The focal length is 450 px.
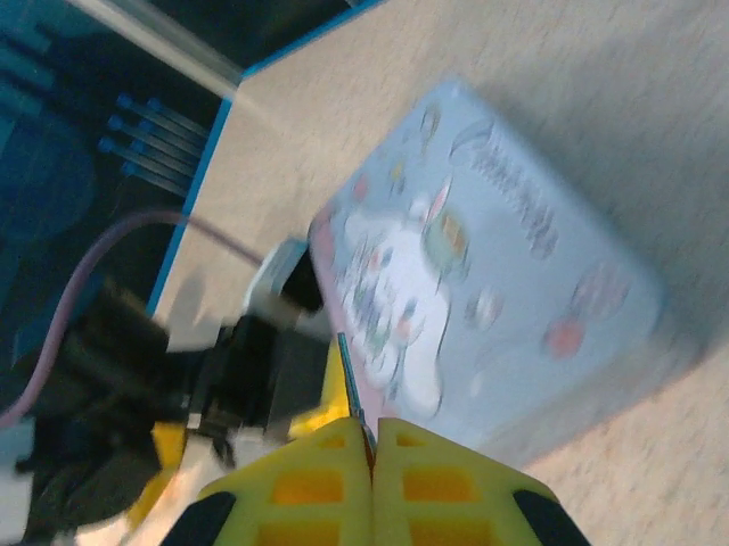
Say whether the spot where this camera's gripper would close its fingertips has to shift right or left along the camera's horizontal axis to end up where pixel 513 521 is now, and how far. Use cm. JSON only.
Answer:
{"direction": "right", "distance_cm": 1.7}

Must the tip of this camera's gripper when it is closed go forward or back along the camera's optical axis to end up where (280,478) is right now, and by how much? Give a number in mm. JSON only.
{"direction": "back", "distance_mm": 23}

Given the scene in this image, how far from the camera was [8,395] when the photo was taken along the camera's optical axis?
9.81 inches

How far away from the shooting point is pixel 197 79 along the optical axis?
743 mm

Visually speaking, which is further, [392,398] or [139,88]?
[139,88]

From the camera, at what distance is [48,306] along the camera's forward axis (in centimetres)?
62.9

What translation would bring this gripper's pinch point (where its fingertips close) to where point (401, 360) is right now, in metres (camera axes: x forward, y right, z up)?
(0.106, 0.014, -0.002)

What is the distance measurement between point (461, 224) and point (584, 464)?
0.12 metres

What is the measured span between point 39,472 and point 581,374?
0.30 metres

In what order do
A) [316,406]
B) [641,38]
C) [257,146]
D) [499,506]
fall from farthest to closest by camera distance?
1. [257,146]
2. [641,38]
3. [316,406]
4. [499,506]

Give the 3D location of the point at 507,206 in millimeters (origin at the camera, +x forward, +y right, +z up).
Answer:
(186, 59, 30)

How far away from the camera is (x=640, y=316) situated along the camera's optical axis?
138 mm

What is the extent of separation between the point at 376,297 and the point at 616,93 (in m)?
0.18

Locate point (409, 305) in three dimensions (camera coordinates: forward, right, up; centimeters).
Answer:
(20.6, 2.0, -1.3)

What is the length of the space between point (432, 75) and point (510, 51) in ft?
0.24

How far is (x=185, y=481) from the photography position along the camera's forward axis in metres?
0.44

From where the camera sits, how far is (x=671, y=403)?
187mm

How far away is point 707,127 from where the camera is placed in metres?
0.21

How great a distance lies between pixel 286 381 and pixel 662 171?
22.1cm

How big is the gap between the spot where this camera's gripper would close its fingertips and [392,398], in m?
0.10

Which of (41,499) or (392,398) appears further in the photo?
(41,499)

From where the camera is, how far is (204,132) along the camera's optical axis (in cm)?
76.4

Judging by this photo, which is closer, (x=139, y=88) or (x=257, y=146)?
(x=257, y=146)

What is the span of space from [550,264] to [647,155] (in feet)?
0.38

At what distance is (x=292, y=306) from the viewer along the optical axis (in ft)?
0.98

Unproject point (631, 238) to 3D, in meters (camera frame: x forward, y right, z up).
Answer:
(0.219, 0.132, 0.020)

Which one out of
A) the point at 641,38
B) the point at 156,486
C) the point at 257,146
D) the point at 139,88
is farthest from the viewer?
the point at 139,88
